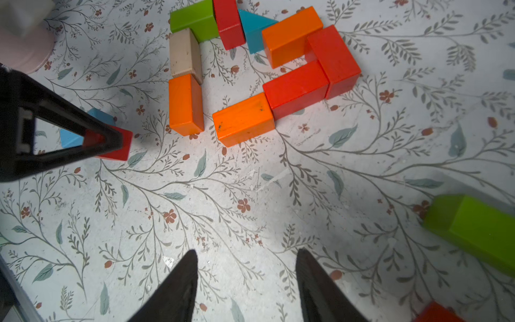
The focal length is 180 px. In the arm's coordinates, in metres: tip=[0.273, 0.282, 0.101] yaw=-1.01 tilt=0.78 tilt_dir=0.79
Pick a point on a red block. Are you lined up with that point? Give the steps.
Red block: at (326, 47)
Where the gripper would land if it went straight down: (269, 240)
Error right in the image ~ 0.064 m
Error up in the image ~ 0.173 m
Image right, in the arm's axes = (cos(yaw), sin(yaw)) = (cos(-1.01), sin(-1.01)) = (0.532, -0.847)
Image up, in the arm's axes = (-sin(yaw), cos(yaw)) = (0.847, 0.532)
Move = error right * image right + error up * image up = 0.064 * (0.532, -0.847) + 0.173 * (0.847, 0.532) = (0.181, 0.038) m
Goal = tip + move = (0.273, 0.282) + (0.181, 0.038) = (0.454, 0.320) m
Length of the move = sqrt(0.181**2 + 0.038**2) = 0.185 m
Lined up (within 0.02 m)? 0.185 >= 0.02, so no
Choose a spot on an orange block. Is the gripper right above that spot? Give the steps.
Orange block: at (245, 120)
Where the gripper would land if it went straight down: (269, 240)
Error right in the image ~ -0.018 m
Error up in the image ~ 0.107 m
Image right, in the arm's axes = (cos(yaw), sin(yaw)) = (cos(-1.01), sin(-1.01)) = (0.532, -0.847)
Image up, in the arm's axes = (-sin(yaw), cos(yaw)) = (0.847, 0.532)
Move = error right * image right + error up * image up = -0.018 * (0.532, -0.847) + 0.107 * (0.847, 0.532) = (0.081, 0.072) m
Goal = tip + move = (0.273, 0.282) + (0.081, 0.072) = (0.354, 0.354) m
Length of the move = sqrt(0.081**2 + 0.072**2) = 0.108 m
Lined up (within 0.02 m)? 0.108 >= 0.02, so no
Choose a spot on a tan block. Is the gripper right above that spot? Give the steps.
Tan block: at (185, 49)
Where the gripper would land if it went straight down: (269, 240)
Error right in the image ~ -0.095 m
Error up in the image ~ 0.202 m
Image right, in the arm's axes = (cos(yaw), sin(yaw)) = (cos(-1.01), sin(-1.01)) = (0.532, -0.847)
Image up, in the arm's axes = (-sin(yaw), cos(yaw)) = (0.847, 0.532)
Move = error right * image right + error up * image up = -0.095 * (0.532, -0.847) + 0.202 * (0.847, 0.532) = (0.121, 0.188) m
Goal = tip + move = (0.273, 0.282) + (0.121, 0.188) = (0.394, 0.470) m
Length of the move = sqrt(0.121**2 + 0.188**2) = 0.224 m
Lined up (within 0.02 m)? 0.224 >= 0.02, so no
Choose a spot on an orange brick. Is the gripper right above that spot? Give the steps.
Orange brick: at (186, 112)
Where the gripper would land if it went straight down: (269, 240)
Error right in the image ~ -0.085 m
Error up in the image ~ 0.123 m
Image right, in the arm's axes = (cos(yaw), sin(yaw)) = (cos(-1.01), sin(-1.01)) = (0.532, -0.847)
Image up, in the arm's axes = (-sin(yaw), cos(yaw)) = (0.847, 0.532)
Move = error right * image right + error up * image up = -0.085 * (0.532, -0.847) + 0.123 * (0.847, 0.532) = (0.059, 0.137) m
Goal = tip + move = (0.273, 0.282) + (0.059, 0.137) = (0.332, 0.419) m
Length of the move = sqrt(0.059**2 + 0.137**2) = 0.149 m
Lined up (within 0.02 m)? 0.149 >= 0.02, so no
